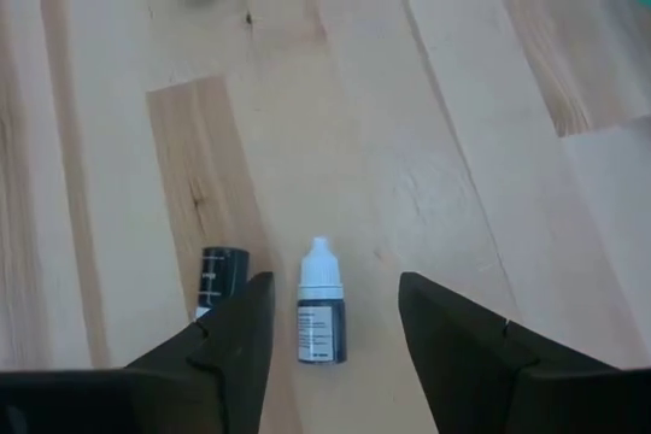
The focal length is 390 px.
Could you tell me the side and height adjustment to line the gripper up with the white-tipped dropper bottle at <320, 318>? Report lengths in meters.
Roughly 0.003m left and 0.030m down.
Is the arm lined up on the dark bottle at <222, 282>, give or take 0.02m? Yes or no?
No
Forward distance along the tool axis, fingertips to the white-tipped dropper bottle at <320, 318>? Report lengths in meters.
The white-tipped dropper bottle at <320, 318> is 0.027m ahead.
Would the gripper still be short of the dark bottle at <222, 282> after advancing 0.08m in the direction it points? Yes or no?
No
